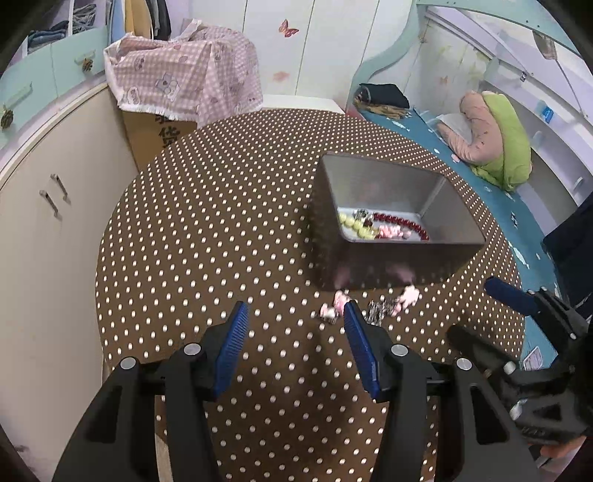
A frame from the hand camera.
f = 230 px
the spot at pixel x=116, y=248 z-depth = 17.7 cm
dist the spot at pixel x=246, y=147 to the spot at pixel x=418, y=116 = 172.9 cm
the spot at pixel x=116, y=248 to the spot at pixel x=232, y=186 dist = 14.4 cm
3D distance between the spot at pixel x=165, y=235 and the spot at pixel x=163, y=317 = 8.2 cm
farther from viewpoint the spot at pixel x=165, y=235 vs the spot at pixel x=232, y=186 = the spot at pixel x=232, y=186
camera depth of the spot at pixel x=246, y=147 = 29.4 cm
